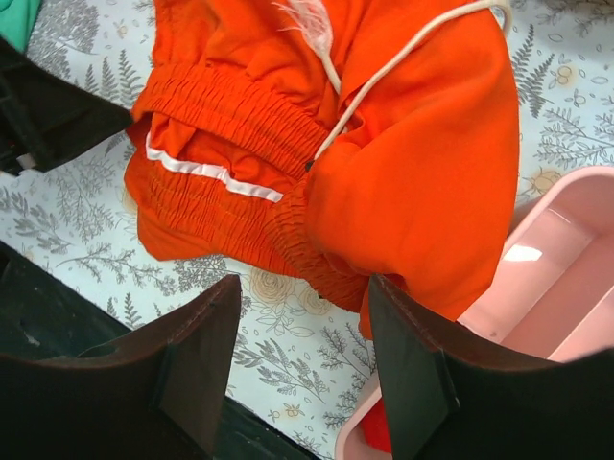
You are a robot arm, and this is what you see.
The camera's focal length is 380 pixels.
Tell me the distance from the viewpoint to the surface at (480,152). Use centimeters.
19.2 centimeters
From the camera's viewpoint, is the surface at (219,339) closer in than the surface at (300,283)? True or false?
true
I'd like the distance from the camera to the surface at (413,45). Use centimeters.
21.9 centimeters
depth of the surface at (459,219)
Use centimeters.
18.8 centimeters
